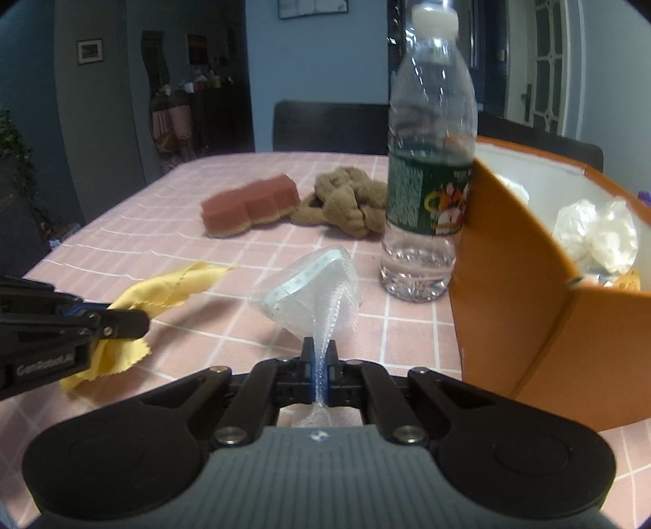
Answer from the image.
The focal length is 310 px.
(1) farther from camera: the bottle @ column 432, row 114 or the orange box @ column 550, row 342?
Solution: the bottle
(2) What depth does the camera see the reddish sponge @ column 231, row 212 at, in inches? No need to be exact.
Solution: about 13 inches
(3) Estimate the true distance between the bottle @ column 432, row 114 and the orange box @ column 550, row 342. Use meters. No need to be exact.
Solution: about 0.15 meters
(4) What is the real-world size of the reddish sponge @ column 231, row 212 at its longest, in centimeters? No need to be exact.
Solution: about 12 centimeters
